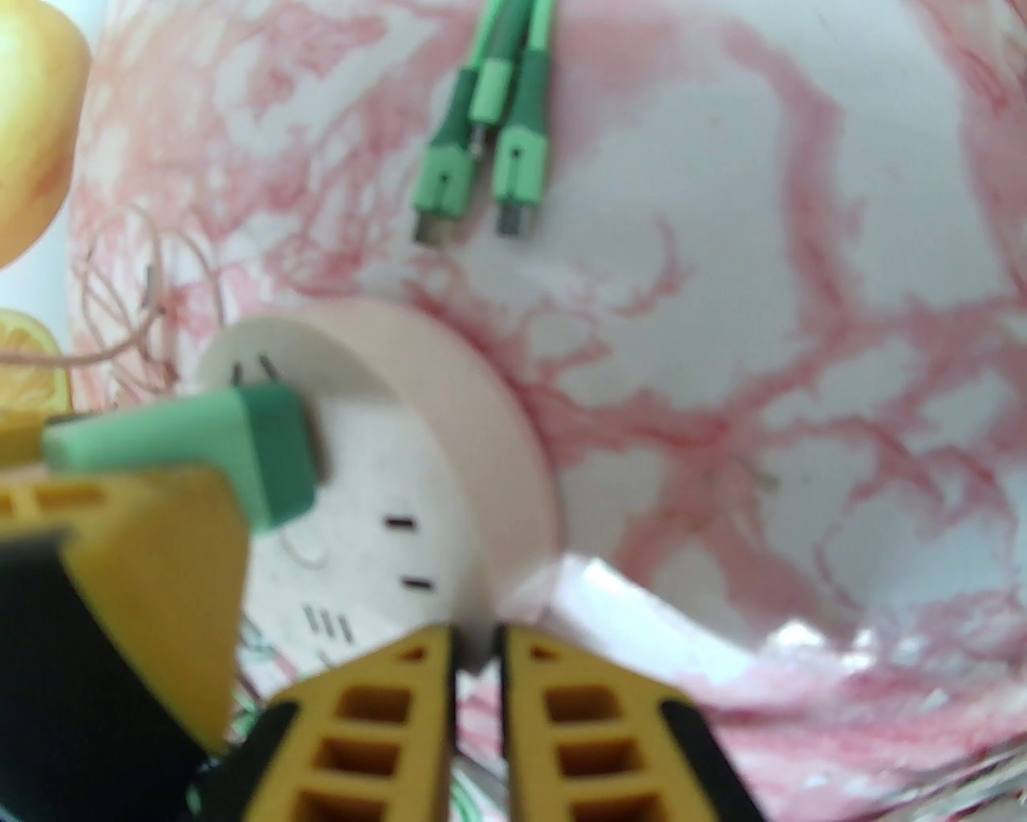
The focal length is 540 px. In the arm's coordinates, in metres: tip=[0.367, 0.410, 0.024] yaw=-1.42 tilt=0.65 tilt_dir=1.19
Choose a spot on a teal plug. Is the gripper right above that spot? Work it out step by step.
Teal plug: at (247, 429)
Where the gripper would land: (493, 655)
Gap right in the image ≈ -0.033 m
Gap up in the image ≈ 0.043 m
Image right, in the arm's axes = (cos(yaw), sin(yaw)) = (cos(-1.42), sin(-1.42)) = (0.150, -0.989)
Image up, in the arm's axes = (-sin(yaw), cos(yaw)) = (0.989, 0.150)
Move = gap right × image right + gap up × image up = -0.033 × (0.150, -0.989) + 0.043 × (0.989, 0.150) = (0.038, 0.039) m
Goal = tip + move = (0.367, 0.410) + (0.038, 0.039) = (0.405, 0.449) m
Distance to move = √(0.038² + 0.039²) = 0.054 m
Lined up (within 0.02 m)? 0.054 ≥ 0.02, so no
